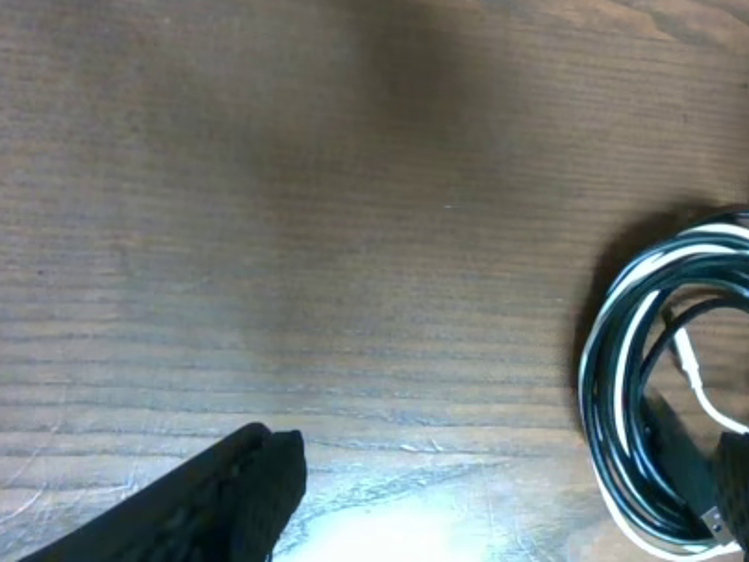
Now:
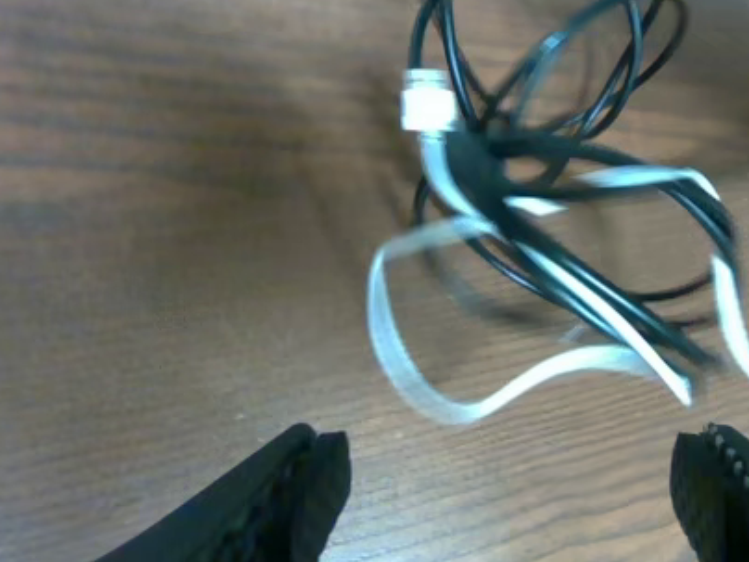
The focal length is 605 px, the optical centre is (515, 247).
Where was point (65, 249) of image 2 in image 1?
[327, 23]
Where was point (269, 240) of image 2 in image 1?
[496, 56]
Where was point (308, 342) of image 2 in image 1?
[515, 159]
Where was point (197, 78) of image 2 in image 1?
out of view
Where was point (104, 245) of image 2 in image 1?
[358, 27]
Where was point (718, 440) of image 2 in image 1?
on the gripper
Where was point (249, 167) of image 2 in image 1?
out of view
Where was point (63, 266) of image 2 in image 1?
[324, 37]
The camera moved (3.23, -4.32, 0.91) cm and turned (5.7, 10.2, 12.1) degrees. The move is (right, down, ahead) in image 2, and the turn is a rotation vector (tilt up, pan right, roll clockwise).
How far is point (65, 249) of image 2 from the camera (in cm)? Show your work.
Same point in image 1: (327, 23)
Lens distortion: small
Corrected for the turn = (327, 23) rotated by (-5.7, -10.2, -12.1) degrees = (169, 131)
Shift in y = 131 - 249 = -118 px
Pixels from centre = 131 - 247 = -116 px
Depth = (focal length · move down - pixels from centre · move ahead) / shift = (605 · (-4.32) - (-116) · 0.91) / (-118) = (-2613.6 - (-105.56)) / (-118) = -2508.04 / (-118) = 21.3 cm
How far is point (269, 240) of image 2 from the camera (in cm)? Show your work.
Same point in image 1: (496, 56)
Lens distortion: small
Corrected for the turn = (496, 56) rotated by (-5.7, -10.2, -12.1) degrees = (355, 135)
Shift in y = 135 - 240 = -105 px
Pixels from centre = 135 - 247 = -112 px
Depth = (focal length · move down - pixels from centre · move ahead) / shift = (605 · (-4.32) - (-112) · 0.91) / (-105) = (-2613.6 - (-101.92)) / (-105) = -2511.68 / (-105) = 23.9 cm
